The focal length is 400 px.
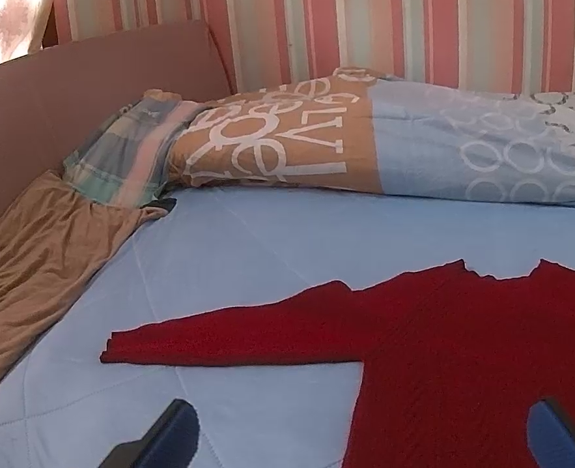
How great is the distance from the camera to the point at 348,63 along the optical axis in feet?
5.529

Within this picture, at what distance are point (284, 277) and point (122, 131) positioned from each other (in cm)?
83.7

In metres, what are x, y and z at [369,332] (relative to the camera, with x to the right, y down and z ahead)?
(0.105, 0.126, 0.501)

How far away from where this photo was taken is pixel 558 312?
45.5 centimetres

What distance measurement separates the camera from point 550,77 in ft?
4.527

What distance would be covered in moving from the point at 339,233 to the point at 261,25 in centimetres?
138.7

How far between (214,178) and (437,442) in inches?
34.58

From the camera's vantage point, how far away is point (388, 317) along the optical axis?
20.46 inches

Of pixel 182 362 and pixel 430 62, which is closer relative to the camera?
pixel 182 362

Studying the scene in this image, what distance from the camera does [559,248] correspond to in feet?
1.978

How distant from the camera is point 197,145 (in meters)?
1.042

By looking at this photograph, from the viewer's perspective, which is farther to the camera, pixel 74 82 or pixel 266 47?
pixel 266 47

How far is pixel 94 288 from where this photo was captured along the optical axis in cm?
72.5

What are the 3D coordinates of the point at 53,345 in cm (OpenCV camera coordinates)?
(-40.6, 16.9, 58.0)

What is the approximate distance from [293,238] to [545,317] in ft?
1.548

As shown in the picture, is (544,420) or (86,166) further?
(86,166)

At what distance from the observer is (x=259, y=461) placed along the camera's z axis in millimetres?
361

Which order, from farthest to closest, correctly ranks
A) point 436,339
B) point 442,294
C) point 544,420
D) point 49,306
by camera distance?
point 49,306 → point 442,294 → point 436,339 → point 544,420

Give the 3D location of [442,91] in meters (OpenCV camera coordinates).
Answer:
(0.463, -0.459, 1.139)

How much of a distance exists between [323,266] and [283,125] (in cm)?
44.1

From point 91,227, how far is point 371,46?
1.354 meters

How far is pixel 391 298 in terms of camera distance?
0.560 m

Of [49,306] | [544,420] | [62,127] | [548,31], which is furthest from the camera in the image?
[548,31]
